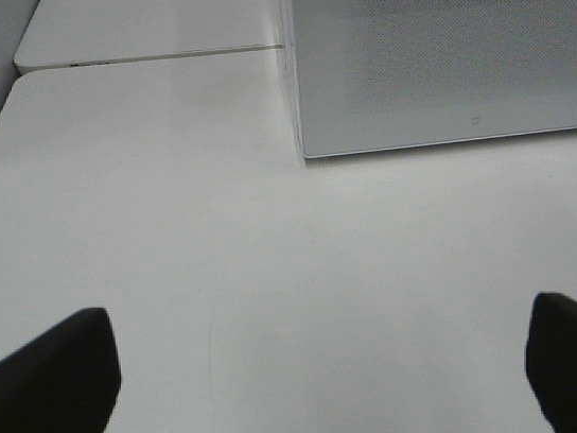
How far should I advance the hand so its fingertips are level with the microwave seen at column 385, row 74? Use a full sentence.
Projected onto the approach axis, the distance from the fingertips to the microwave seen at column 385, row 74 comes to 38.9 centimeters.
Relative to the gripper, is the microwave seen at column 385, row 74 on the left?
No
